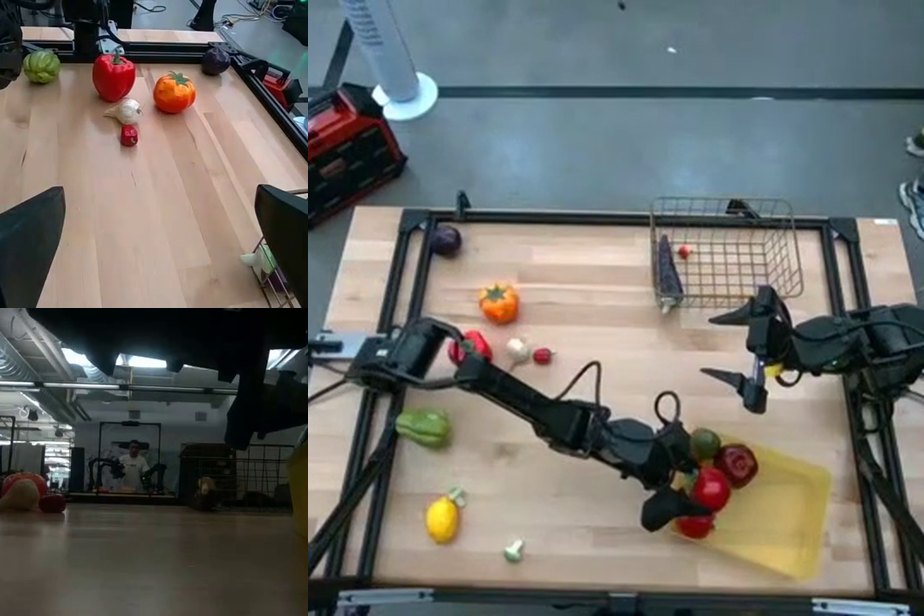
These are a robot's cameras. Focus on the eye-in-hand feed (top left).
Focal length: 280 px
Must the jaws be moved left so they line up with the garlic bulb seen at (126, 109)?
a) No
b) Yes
b
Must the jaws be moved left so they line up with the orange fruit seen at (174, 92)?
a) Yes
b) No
b
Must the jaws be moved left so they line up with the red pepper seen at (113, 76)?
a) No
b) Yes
b
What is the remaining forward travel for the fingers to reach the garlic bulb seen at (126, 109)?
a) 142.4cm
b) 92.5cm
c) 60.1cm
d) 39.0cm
d
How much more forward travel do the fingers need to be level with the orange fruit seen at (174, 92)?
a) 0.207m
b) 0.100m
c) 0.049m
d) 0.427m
d
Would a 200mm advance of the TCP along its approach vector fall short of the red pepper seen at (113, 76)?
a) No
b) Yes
b
